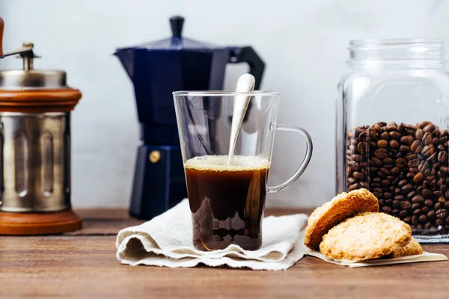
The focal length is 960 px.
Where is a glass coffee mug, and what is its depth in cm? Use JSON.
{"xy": [236, 181], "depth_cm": 70.9}
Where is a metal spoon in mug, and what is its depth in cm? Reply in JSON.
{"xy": [239, 110], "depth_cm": 70.8}
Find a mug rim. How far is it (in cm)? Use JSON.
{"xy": [223, 93], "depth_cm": 70.6}
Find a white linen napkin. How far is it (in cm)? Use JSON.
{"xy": [182, 250], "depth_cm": 71.7}
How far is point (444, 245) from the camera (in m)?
0.776
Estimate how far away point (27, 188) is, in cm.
84.1
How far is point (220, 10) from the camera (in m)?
0.998
